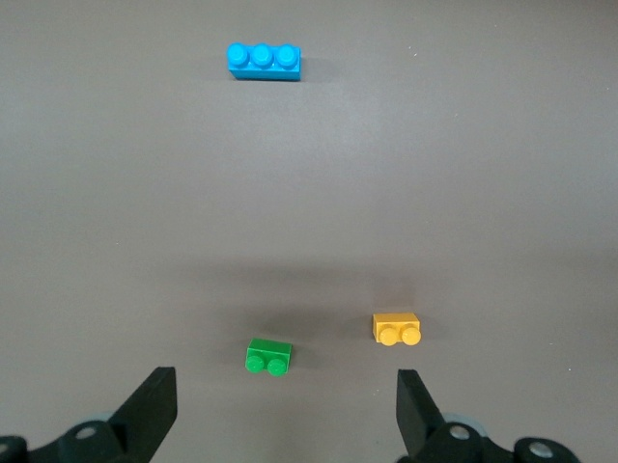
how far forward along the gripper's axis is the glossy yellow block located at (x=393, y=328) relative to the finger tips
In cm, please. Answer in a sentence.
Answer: Along the gripper's pointing direction, the glossy yellow block located at (x=393, y=328) lies ahead of the fingertips by 36.2 centimeters.
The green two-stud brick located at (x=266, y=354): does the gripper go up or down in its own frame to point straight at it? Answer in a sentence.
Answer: In the end effector's frame, the vertical direction toward the green two-stud brick located at (x=266, y=354) is down.
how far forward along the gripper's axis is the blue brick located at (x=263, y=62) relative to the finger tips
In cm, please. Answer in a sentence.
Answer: Along the gripper's pointing direction, the blue brick located at (x=263, y=62) lies ahead of the fingertips by 33.7 centimeters.
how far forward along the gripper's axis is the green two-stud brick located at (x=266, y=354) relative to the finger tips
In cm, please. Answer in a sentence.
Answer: Along the gripper's pointing direction, the green two-stud brick located at (x=266, y=354) lies ahead of the fingertips by 36.6 centimeters.
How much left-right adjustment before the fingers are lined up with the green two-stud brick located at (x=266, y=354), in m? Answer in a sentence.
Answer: The off-center distance of the green two-stud brick located at (x=266, y=354) from the gripper centerline is 0.056 meters to the left.
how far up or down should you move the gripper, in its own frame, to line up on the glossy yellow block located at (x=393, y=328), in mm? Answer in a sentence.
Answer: For the arm to point straight at the glossy yellow block located at (x=393, y=328), its up/down shift in the gripper frame is 102 millimeters down.
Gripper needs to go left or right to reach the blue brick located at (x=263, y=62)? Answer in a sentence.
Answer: With respect to the fingers, the blue brick located at (x=263, y=62) is located on the left.
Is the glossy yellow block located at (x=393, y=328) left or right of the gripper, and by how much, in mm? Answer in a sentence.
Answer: The left-right offset of the glossy yellow block located at (x=393, y=328) with respect to the end effector is 126 millimeters to the right.
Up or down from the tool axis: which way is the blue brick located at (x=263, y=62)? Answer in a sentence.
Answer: In the tool frame, pointing straight at the blue brick located at (x=263, y=62) requires the gripper to move up.
